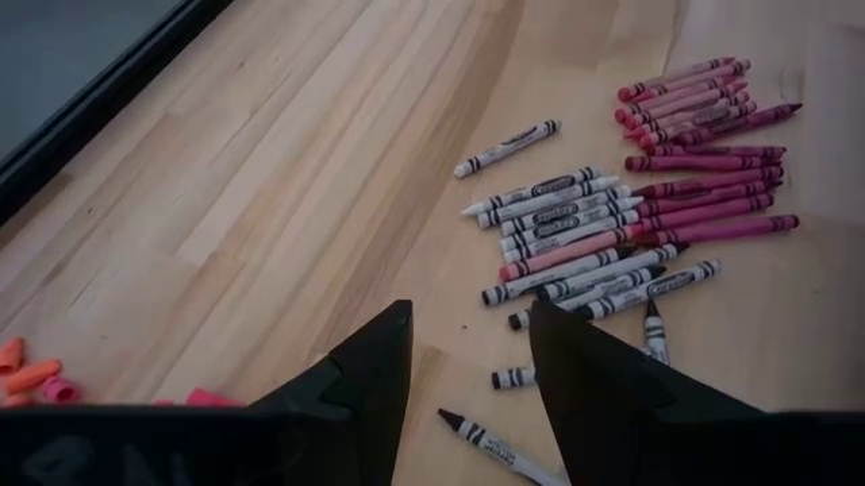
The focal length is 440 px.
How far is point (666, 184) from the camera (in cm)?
26.3
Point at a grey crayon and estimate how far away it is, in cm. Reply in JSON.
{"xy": [542, 130], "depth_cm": 29.2}
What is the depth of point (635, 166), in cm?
27.4
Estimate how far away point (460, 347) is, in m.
0.228
